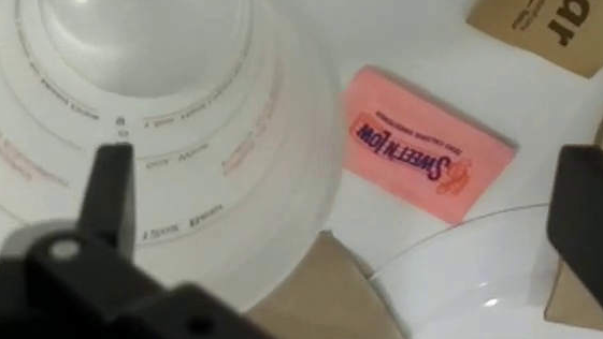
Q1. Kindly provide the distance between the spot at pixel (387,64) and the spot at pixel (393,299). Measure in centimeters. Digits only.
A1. 9.0

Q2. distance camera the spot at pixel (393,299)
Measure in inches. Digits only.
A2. 11.8

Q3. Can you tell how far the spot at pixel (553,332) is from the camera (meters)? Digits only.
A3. 0.314

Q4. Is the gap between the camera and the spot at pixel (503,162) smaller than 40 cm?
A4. yes

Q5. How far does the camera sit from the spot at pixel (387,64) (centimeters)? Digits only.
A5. 26.0

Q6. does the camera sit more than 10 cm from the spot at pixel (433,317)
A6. yes

